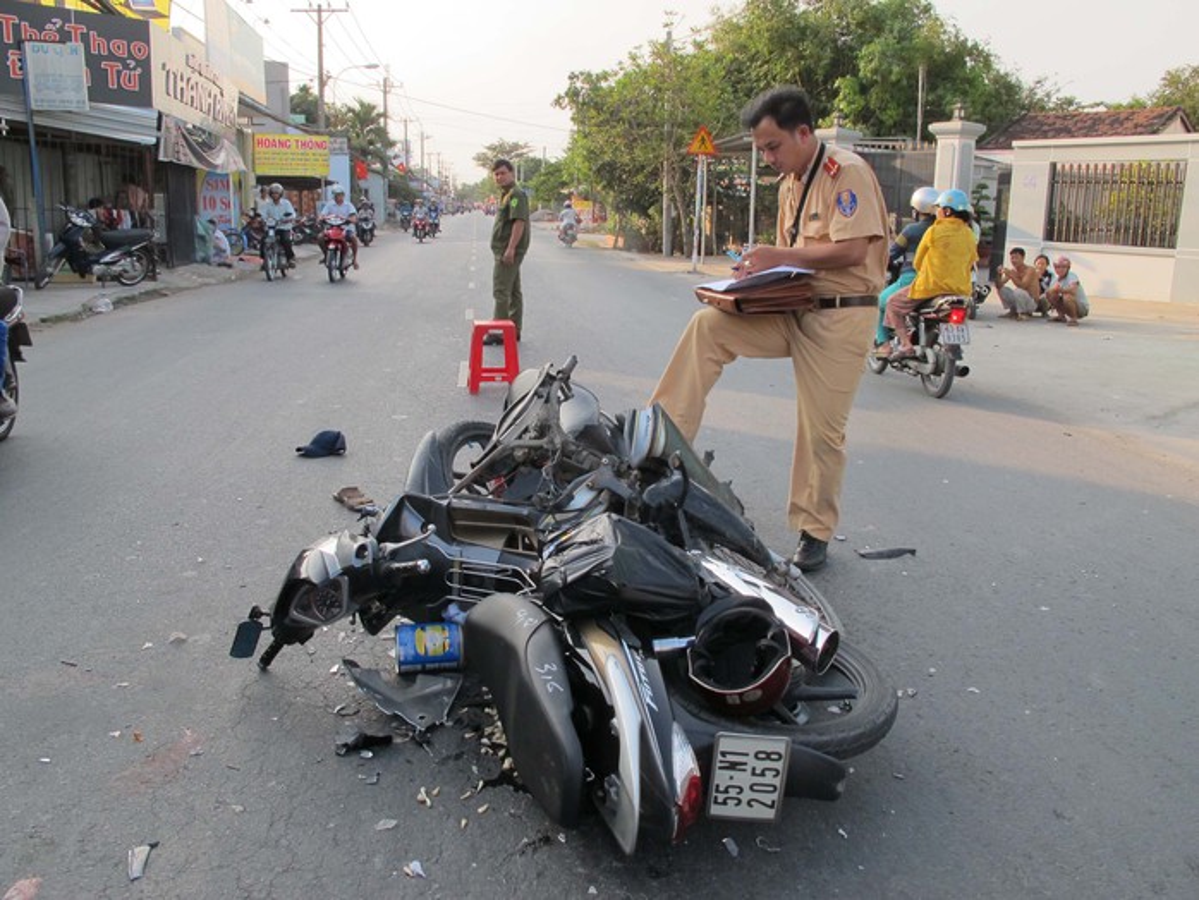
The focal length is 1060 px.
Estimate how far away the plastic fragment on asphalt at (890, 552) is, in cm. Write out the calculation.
Endpoints: (858, 555), (916, 552)
Physical span ≈ 25.8 cm
Span in the image = sqrt((916 - 858)^2 + (555 - 552)^2) = 58 px
Distance = focal length * physical span / span in the image = 1060 * 25.8 / 58 = 471.5 cm
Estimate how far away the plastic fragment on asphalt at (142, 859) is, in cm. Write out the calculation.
Endpoints: (153, 841), (133, 882)
Physical span ≈ 10.8 cm
Span in the image = sqrt((153 - 133)^2 + (882 - 841)^2) = 46 px
Distance = focal length * physical span / span in the image = 1060 * 10.8 / 46 = 248.9 cm
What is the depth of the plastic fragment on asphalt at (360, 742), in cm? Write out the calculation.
Endpoints: (335, 745), (392, 740)
Physical span ≈ 16.5 cm
Span in the image = sqrt((392 - 335)^2 + (745 - 740)^2) = 57 px
Distance = focal length * physical span / span in the image = 1060 * 16.5 / 57 = 306.8 cm
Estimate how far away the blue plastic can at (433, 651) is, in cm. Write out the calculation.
Endpoints: (394, 648), (462, 648)
Physical span ≈ 19.9 cm
Span in the image = 462 - 394 = 68 px
Distance = focal length * physical span / span in the image = 1060 * 19.9 / 68 = 310.2 cm
